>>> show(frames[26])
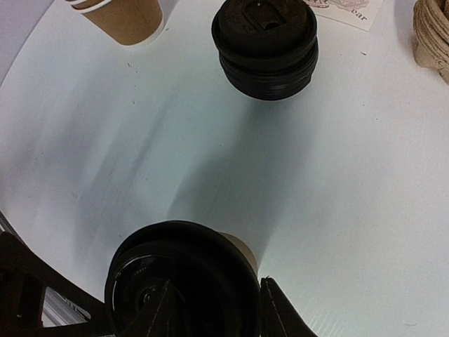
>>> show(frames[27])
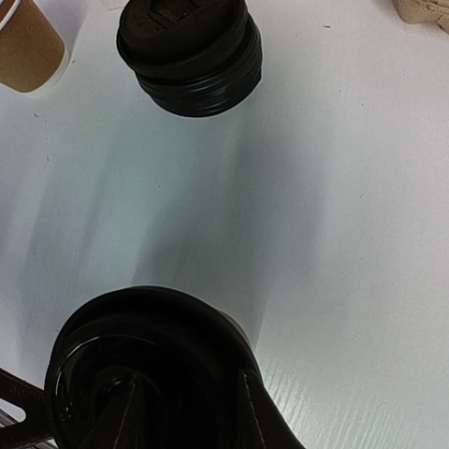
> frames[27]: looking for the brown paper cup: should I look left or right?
Left
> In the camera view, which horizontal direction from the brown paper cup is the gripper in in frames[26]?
Right
